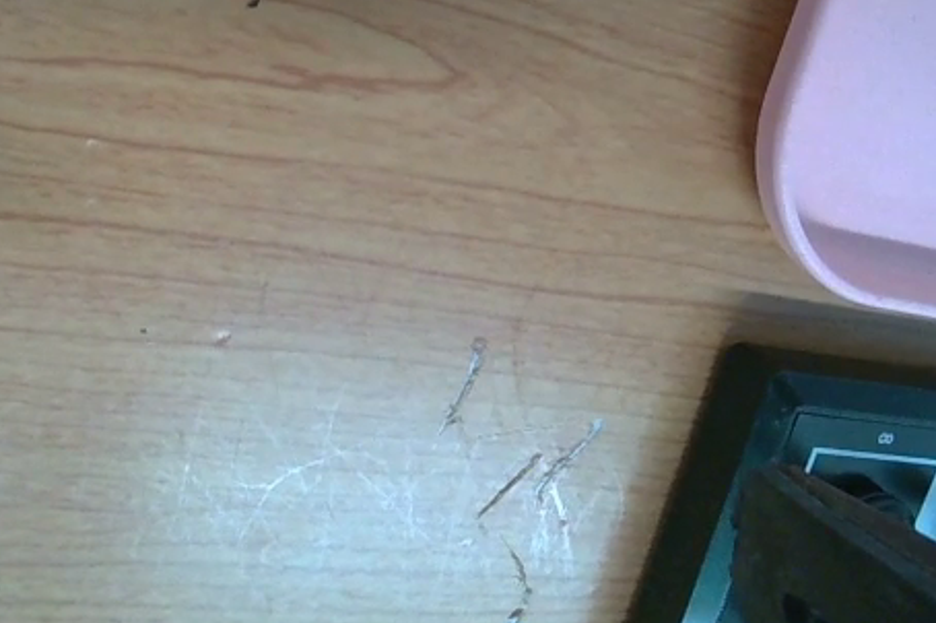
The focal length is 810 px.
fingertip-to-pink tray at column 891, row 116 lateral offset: 10.4 centimeters right
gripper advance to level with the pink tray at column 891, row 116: 7.9 centimeters
